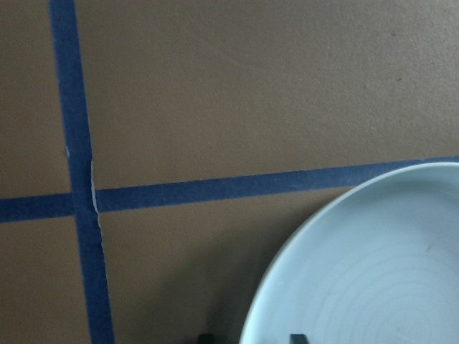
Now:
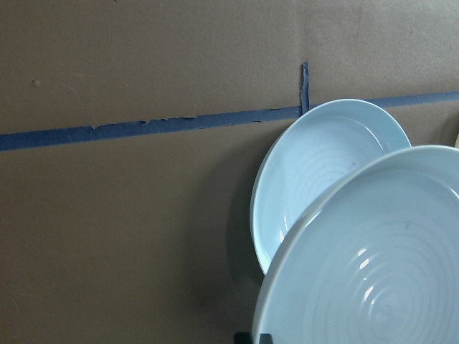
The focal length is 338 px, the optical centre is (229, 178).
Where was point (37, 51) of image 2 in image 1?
out of view
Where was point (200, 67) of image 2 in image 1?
out of view
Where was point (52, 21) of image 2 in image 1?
out of view
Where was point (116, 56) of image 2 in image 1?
out of view
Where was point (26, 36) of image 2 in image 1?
out of view
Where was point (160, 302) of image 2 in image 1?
out of view
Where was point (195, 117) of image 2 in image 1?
out of view
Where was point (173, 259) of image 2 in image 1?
out of view
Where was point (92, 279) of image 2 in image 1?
out of view
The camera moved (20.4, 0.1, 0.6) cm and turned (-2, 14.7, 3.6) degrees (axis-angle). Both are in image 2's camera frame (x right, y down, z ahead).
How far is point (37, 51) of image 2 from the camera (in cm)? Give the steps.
In image 1: out of view, so can't triangulate
Estimated depth ≈ 19.8 cm
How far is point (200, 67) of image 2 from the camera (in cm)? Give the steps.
In image 1: out of view, so can't triangulate
Estimated depth ≈ 24.1 cm
